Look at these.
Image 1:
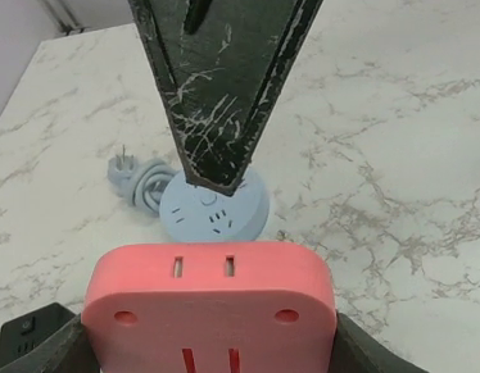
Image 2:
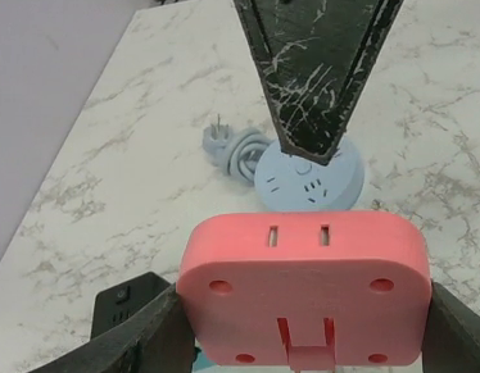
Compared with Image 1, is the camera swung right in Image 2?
no
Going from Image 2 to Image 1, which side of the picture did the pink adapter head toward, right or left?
left
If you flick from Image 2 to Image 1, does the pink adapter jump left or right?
left
